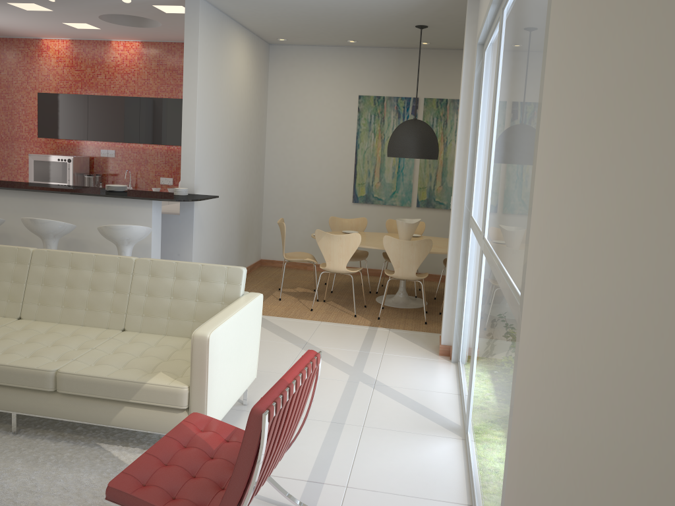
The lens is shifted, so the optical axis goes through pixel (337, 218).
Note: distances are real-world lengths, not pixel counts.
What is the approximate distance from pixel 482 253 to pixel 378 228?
4.79m

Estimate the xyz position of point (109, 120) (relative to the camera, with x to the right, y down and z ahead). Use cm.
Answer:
(-329, -142, 842)

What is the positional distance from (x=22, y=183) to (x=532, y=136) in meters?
5.78

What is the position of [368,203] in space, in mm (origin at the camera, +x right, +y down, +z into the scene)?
(442, -216, 8243)

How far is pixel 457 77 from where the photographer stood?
789 centimetres

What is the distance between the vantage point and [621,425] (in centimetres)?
73

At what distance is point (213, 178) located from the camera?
6.53 m

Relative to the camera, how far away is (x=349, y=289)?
7448 mm

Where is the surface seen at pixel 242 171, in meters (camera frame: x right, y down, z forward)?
(-1.22, -0.60, 7.52)

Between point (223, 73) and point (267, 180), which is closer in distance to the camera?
point (223, 73)

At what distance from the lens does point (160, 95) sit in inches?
339

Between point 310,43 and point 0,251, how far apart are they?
5139 millimetres

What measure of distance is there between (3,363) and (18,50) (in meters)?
7.23

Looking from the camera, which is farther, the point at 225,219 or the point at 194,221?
the point at 225,219

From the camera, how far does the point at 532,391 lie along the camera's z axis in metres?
1.31

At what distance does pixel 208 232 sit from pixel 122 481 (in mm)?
4359

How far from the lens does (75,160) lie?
8510 mm

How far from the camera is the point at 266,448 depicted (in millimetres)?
2188

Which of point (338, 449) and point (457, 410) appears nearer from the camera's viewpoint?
point (338, 449)

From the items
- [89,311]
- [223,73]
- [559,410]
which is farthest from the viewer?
[223,73]

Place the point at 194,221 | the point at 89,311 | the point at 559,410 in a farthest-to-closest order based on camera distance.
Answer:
the point at 194,221 → the point at 89,311 → the point at 559,410

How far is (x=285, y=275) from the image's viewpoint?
8046 mm

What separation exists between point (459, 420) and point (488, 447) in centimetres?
139
